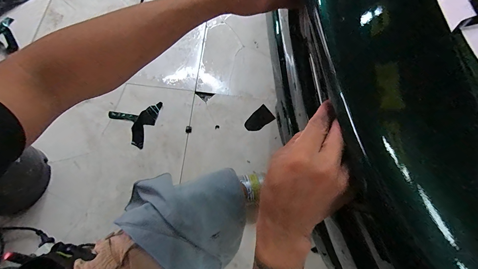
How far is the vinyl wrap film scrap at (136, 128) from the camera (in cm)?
81.0
